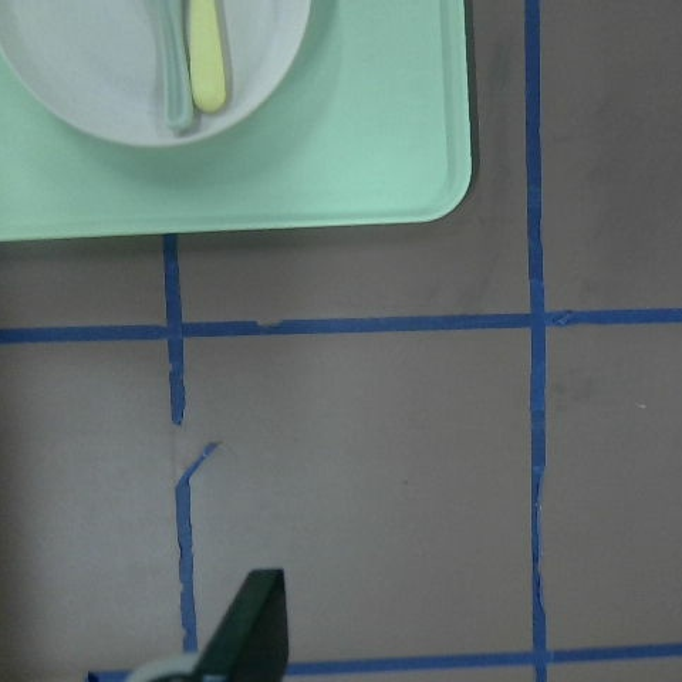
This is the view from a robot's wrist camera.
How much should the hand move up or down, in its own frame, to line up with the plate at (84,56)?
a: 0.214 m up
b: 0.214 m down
a: 0.214 m up
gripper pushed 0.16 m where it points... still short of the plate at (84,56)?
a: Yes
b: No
a: Yes
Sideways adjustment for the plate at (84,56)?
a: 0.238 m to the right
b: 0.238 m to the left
b: 0.238 m to the left
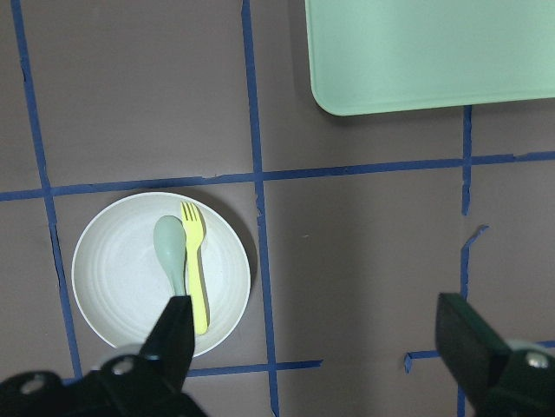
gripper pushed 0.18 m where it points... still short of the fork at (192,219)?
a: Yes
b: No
a: Yes
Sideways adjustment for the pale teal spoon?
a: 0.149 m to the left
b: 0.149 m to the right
a: 0.149 m to the left
